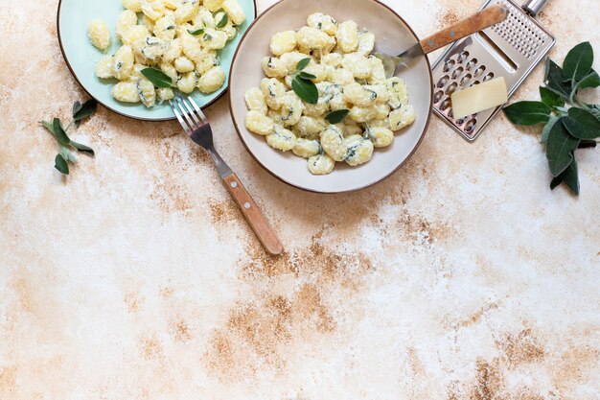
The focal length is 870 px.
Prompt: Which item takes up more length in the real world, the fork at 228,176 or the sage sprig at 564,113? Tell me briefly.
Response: The fork, at its longest.

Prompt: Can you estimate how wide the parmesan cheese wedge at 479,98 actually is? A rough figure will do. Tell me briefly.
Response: 1 inch wide.

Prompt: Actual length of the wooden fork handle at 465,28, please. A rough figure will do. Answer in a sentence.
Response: That's around 4 inches.

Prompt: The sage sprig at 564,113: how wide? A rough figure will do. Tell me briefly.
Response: Probably around 4 inches.

